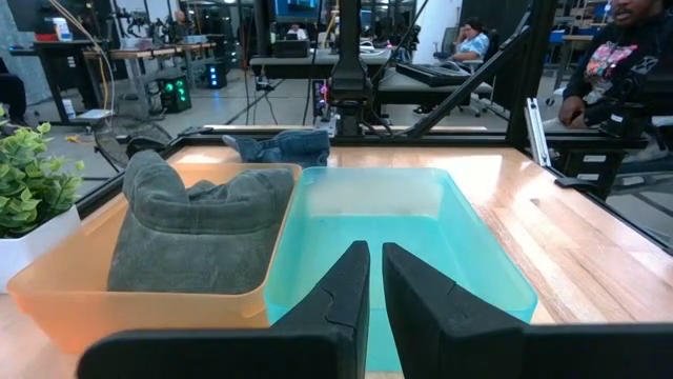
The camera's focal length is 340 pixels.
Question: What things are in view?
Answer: There are two plastic bins, some folded grey and blue fabric, a potted plant, a fan, tables and a few people.

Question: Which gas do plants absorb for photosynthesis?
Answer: Plants absorb carbon dioxide for photosynthesis.

Question: In terms of distance from the camera, does pixel (265, 223) exceed the table @ (578, 216)?
Answer: no

Question: Distance of pixel (77, 38) from the lens, in cm? Round it. Say it as you would aloud.
Answer: three hundred forty-five centimetres

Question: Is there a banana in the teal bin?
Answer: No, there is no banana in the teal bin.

Question: What's the camera depth reading for pixel (68, 40), in cm? Round it. Say it as you would aloud.
Answer: three hundred thirty-eight centimetres

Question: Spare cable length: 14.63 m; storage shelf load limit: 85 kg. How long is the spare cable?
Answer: The spare cable is 14.63 m long.

Question: Guess how far pixel (445, 261) is from the lens. In cm, please. Round it. Say it as you would aloud.
Answer: thirty-eight centimetres

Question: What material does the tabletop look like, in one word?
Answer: Wood

